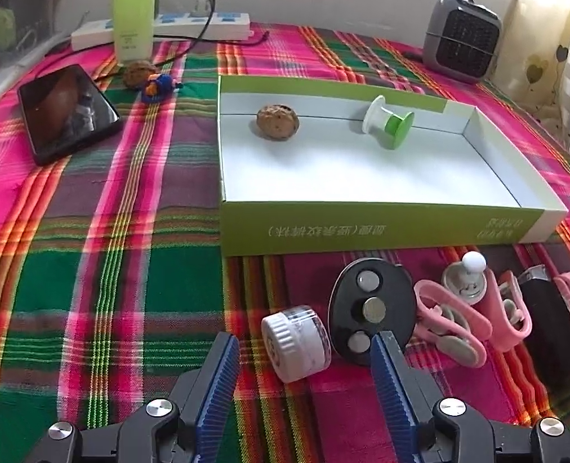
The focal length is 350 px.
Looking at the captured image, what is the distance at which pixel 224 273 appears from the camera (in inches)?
6.49

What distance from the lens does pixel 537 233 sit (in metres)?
0.20

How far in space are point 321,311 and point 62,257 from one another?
137mm

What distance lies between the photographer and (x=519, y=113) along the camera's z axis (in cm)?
44.0

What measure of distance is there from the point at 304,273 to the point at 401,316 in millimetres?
53

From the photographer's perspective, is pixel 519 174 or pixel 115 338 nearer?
pixel 115 338

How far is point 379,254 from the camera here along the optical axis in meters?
0.19

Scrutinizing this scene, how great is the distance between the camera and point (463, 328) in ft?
0.46

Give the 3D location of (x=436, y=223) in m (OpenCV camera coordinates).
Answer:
(0.081, -0.005, 0.175)

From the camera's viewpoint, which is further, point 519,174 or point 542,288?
point 519,174

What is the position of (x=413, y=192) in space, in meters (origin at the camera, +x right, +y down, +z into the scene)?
(0.089, -0.028, 0.229)

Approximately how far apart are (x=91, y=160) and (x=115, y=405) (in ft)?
0.54

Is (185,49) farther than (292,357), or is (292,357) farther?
(185,49)

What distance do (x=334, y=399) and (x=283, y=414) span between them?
2.2 centimetres

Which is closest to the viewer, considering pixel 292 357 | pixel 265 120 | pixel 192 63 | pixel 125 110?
pixel 292 357

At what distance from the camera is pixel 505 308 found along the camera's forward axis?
15.8 centimetres

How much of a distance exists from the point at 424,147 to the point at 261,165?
148mm

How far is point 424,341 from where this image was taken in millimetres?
152

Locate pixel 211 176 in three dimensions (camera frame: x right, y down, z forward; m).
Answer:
(-0.046, -0.034, 0.211)

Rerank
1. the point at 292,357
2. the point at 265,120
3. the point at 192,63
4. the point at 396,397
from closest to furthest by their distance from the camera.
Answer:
the point at 396,397 → the point at 292,357 → the point at 265,120 → the point at 192,63

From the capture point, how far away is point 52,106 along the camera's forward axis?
0.24m

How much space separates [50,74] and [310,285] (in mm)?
341

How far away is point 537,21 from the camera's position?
518 millimetres
